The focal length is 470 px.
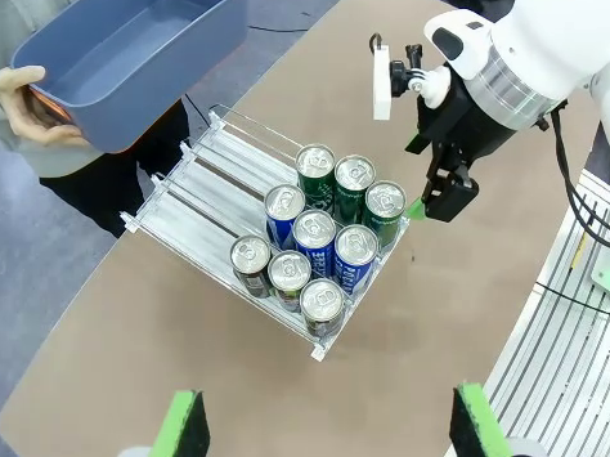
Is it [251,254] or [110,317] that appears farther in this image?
[110,317]

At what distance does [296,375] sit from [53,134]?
44.3 centimetres

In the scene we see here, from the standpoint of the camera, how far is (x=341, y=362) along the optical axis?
0.625m

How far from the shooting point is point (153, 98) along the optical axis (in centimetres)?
48.6

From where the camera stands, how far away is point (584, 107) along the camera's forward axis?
791 millimetres

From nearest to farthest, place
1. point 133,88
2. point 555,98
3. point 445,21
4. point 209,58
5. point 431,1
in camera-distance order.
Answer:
point 555,98, point 445,21, point 133,88, point 209,58, point 431,1

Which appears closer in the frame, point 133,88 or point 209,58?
point 133,88

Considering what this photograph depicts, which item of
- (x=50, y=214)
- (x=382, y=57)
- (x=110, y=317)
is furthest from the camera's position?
(x=50, y=214)

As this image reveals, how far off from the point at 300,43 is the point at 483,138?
0.578 m

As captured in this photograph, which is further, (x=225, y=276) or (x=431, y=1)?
(x=431, y=1)

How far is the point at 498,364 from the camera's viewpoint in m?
0.738

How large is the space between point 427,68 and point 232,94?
1.313m

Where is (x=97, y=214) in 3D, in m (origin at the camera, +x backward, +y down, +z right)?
(-0.956, -0.035, -0.459)

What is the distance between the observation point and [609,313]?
75.8cm

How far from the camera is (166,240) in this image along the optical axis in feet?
2.316

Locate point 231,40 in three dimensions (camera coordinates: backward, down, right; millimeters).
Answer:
(-543, -234, -94)

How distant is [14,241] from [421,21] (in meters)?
1.767

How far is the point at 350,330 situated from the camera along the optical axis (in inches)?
25.30

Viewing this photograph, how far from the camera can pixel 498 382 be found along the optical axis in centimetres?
72.5

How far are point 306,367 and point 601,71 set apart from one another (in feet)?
1.677

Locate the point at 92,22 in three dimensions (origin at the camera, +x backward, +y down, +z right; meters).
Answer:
(-0.537, -0.278, -0.287)

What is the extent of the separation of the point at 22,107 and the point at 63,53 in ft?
0.342

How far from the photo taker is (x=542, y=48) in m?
0.297
